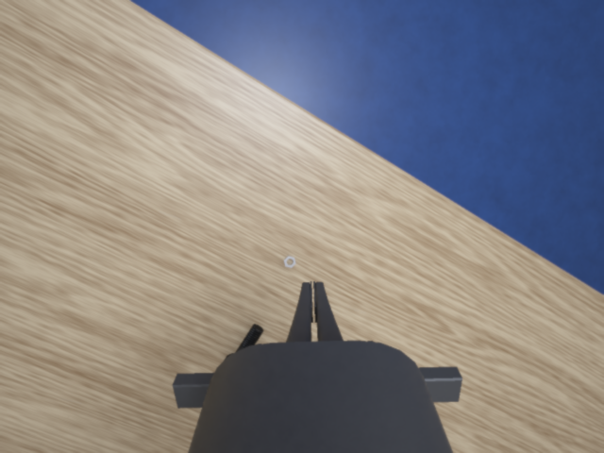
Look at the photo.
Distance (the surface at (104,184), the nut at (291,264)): 7 inches
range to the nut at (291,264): 13 inches
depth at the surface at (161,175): 12 inches
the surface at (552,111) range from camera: 42 inches
